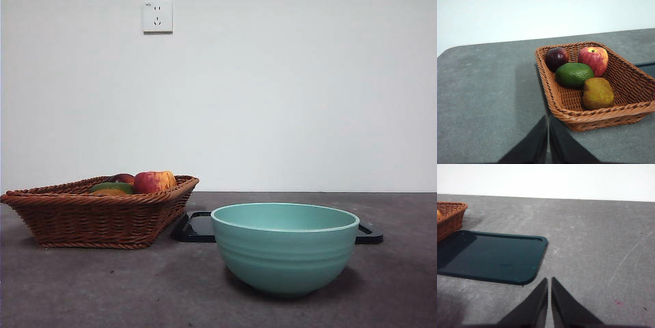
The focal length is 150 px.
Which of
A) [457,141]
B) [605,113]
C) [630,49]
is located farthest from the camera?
[630,49]

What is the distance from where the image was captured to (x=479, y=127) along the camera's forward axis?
27.5 centimetres

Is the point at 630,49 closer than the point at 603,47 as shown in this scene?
No

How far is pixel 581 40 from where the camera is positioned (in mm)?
668

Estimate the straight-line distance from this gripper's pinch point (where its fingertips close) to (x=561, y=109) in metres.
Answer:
0.093

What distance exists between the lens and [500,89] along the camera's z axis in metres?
0.374

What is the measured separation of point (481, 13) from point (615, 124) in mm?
615

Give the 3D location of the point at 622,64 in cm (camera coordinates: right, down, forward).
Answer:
(16.2, -3.9, 34.2)

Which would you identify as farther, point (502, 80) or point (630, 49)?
point (630, 49)

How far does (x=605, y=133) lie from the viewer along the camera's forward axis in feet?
0.839

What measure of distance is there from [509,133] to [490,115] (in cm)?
6.6

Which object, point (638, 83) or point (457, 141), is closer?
point (457, 141)

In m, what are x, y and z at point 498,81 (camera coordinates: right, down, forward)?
(-0.132, -0.002, 0.405)

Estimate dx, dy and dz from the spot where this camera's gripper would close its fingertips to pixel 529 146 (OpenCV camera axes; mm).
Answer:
(-11, 3, -44)

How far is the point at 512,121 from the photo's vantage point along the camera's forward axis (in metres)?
0.286

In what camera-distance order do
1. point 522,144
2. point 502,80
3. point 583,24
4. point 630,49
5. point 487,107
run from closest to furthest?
1. point 522,144
2. point 487,107
3. point 502,80
4. point 630,49
5. point 583,24

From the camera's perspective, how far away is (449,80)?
41.8 centimetres

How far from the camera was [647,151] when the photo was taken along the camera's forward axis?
226 mm

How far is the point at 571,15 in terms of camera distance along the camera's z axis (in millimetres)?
685

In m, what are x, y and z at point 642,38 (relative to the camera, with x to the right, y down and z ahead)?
(0.400, -0.186, 0.663)

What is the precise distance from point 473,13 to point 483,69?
11.22 inches

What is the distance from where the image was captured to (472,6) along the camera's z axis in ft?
1.936

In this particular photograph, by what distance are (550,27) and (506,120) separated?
52.1 cm

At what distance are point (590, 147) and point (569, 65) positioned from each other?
165mm

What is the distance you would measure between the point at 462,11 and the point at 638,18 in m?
0.785

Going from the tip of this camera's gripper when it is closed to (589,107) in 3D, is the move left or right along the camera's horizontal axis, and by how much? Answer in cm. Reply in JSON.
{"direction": "right", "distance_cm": 7.0}

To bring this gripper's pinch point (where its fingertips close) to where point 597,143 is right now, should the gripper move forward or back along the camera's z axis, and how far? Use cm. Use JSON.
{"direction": "forward", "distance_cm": 11.8}
